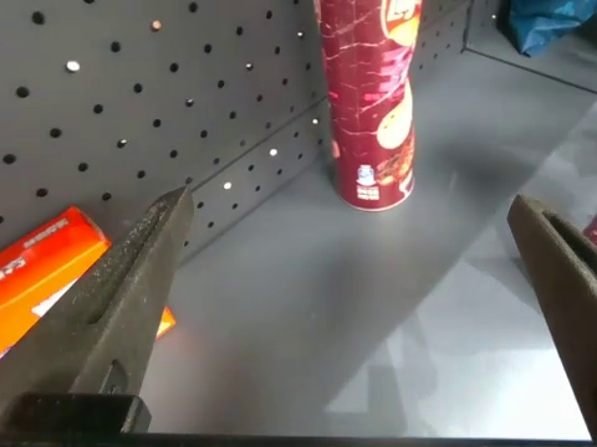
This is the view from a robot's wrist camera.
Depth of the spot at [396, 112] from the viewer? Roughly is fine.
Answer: approx. 10 inches
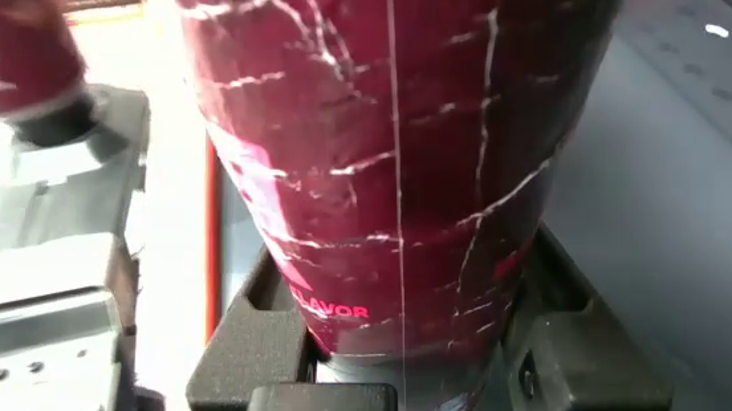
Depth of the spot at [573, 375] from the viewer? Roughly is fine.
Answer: approx. 3 inches
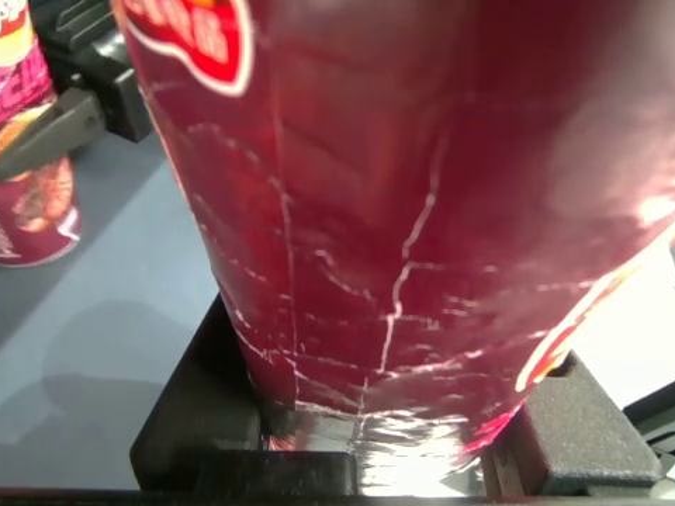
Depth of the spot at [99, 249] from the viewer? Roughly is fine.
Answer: approx. 13 inches
